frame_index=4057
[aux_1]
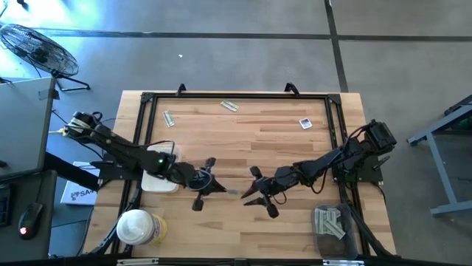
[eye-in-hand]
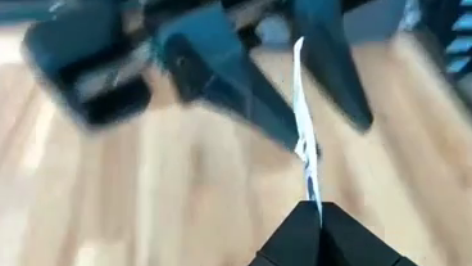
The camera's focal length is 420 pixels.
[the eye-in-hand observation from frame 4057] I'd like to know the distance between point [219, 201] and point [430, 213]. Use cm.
17.3 cm.
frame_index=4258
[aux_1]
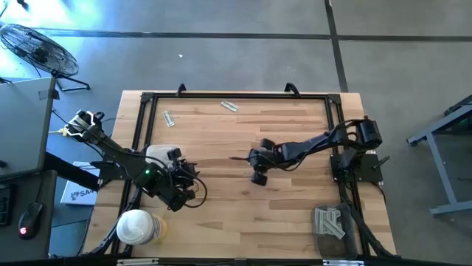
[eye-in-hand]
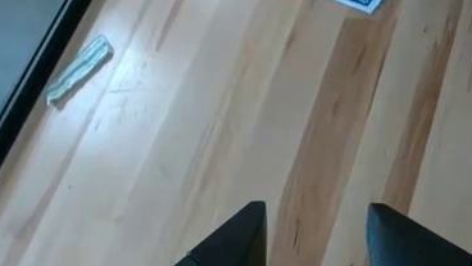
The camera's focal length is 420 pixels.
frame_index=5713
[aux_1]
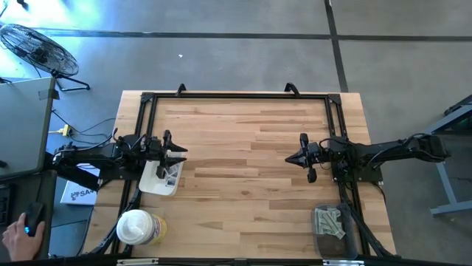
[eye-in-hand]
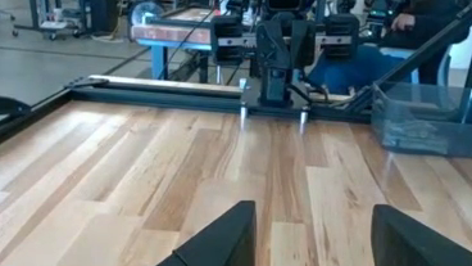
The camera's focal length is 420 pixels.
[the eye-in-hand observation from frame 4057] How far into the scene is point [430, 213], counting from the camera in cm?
31.9 cm.
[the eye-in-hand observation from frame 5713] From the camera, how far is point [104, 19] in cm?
450.7 cm.
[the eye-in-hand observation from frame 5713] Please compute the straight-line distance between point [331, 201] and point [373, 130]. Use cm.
27.6 cm.
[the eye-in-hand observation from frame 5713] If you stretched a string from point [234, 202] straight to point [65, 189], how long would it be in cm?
18.7 cm.
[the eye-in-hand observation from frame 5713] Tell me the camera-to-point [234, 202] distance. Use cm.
46.8 cm.
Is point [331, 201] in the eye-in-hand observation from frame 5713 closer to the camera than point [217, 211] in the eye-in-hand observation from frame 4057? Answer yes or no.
No.
